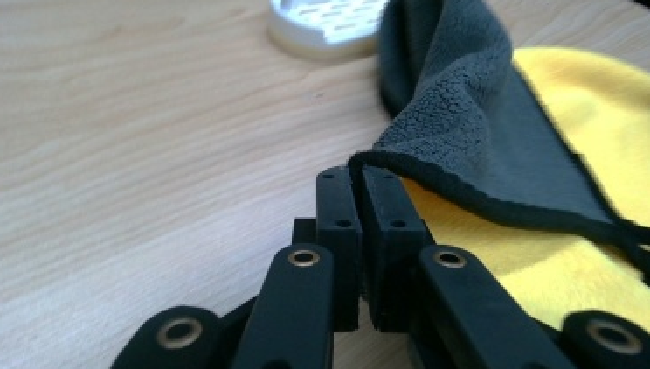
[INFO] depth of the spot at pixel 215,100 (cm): 22
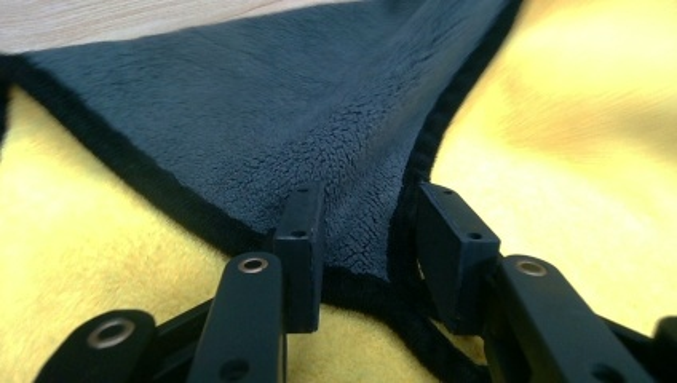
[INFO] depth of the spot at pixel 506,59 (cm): 17
